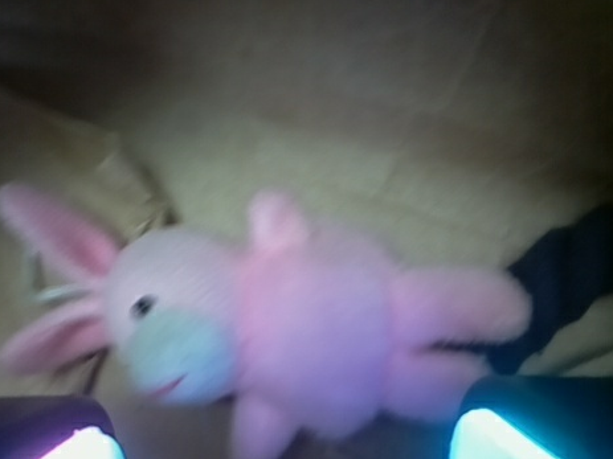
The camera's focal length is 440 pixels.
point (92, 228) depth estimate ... 93 mm
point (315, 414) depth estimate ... 80 mm
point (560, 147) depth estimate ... 93 mm
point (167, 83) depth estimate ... 108 mm
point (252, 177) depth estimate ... 107 mm
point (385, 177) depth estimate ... 103 mm
